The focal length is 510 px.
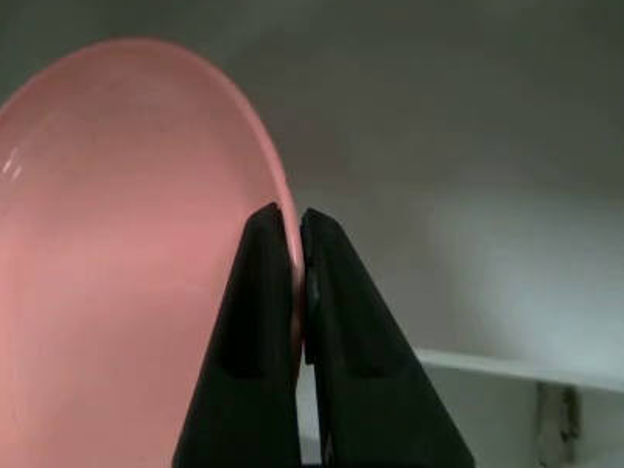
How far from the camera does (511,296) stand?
20.7 cm

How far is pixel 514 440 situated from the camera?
1.348ft

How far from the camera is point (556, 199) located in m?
0.221

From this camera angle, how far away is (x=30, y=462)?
16.2 centimetres

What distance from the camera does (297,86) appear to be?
270mm

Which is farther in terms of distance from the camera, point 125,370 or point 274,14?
point 274,14

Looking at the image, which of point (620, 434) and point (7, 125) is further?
point (620, 434)

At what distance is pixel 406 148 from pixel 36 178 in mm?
163

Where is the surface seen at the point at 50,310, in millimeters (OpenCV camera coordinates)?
(-95, 28, 174)

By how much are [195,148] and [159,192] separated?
2.0 centimetres

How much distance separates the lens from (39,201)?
180 mm

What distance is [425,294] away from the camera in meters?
0.211

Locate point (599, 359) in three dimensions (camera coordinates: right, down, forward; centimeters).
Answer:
(10.4, 4.6, 19.1)

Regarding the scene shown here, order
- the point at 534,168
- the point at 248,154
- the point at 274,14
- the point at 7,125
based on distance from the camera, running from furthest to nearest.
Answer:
the point at 274,14 → the point at 534,168 → the point at 7,125 → the point at 248,154

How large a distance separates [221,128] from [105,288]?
0.070 m

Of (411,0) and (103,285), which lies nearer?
(103,285)

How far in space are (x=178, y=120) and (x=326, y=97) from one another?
128mm

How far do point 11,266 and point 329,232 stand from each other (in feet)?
0.456

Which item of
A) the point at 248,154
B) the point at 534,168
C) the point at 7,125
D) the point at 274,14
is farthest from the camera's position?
the point at 274,14

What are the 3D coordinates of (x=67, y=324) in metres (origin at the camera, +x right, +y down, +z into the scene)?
(-0.086, 0.032, 0.170)

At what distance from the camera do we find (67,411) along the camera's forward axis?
0.162m

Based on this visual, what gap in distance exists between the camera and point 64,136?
0.174 metres

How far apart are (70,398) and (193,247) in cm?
7.1
